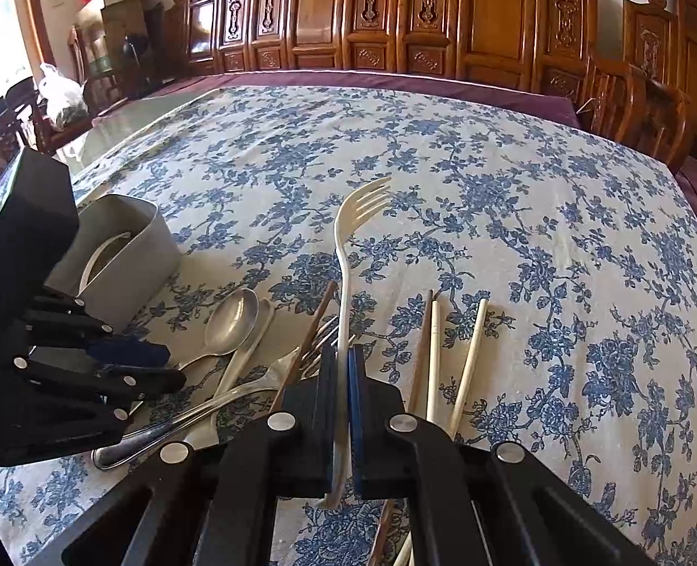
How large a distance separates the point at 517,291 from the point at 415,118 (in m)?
0.34

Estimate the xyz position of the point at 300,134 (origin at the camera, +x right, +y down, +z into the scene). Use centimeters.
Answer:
(-6.6, -20.4, 43.9)

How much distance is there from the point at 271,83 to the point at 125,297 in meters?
1.13

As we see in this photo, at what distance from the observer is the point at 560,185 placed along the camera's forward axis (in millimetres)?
325

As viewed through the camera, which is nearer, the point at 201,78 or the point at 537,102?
the point at 537,102

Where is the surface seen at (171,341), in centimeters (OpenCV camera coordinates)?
(-12.8, 4.3, 22.4)

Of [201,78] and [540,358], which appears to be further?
[201,78]

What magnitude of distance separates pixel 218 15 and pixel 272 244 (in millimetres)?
1700

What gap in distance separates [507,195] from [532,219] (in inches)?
1.67

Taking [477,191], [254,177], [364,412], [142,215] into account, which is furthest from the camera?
[254,177]

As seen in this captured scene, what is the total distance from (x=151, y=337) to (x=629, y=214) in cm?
48.6

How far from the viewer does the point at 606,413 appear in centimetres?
16.0

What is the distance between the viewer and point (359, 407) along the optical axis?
3.54 inches

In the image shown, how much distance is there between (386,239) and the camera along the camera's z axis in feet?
0.92

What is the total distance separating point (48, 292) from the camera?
15.1 cm

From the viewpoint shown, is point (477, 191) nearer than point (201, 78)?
Yes

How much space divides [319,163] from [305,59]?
114.6 centimetres

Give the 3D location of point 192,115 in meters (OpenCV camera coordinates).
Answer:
(-0.311, -0.331, 0.573)

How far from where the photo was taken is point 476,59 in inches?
36.26

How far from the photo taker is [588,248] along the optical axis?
10.11 inches

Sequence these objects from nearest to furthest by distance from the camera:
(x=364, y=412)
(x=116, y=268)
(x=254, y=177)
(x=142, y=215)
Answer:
(x=364, y=412) → (x=116, y=268) → (x=142, y=215) → (x=254, y=177)

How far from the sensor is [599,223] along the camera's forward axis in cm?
27.9

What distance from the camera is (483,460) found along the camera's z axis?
71 millimetres
